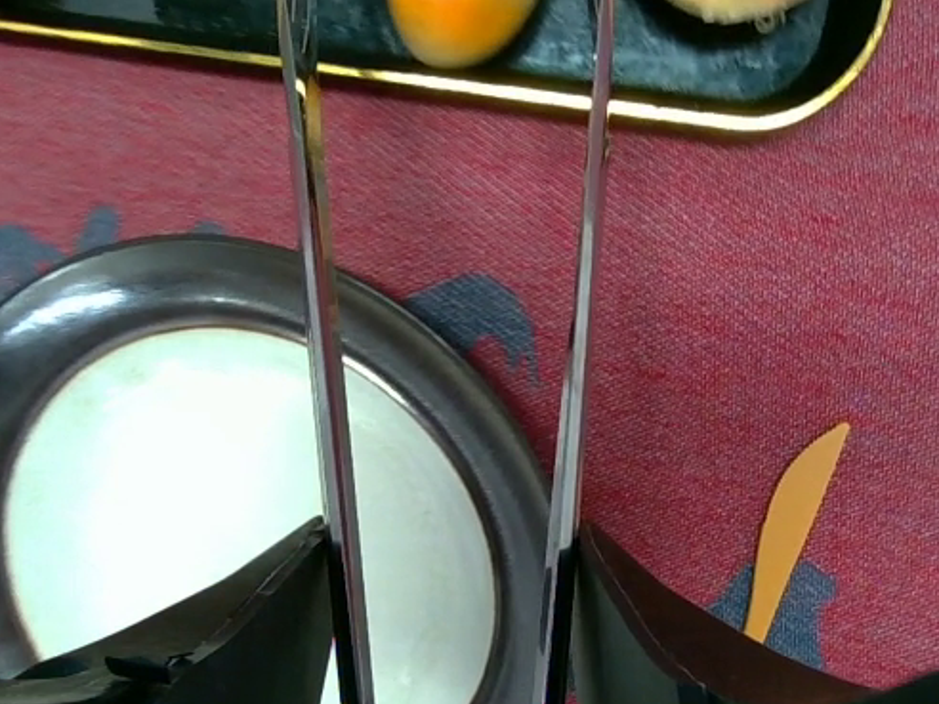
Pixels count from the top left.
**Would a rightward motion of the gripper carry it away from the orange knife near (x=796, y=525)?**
No.

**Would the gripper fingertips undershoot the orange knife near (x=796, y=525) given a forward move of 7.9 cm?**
No.

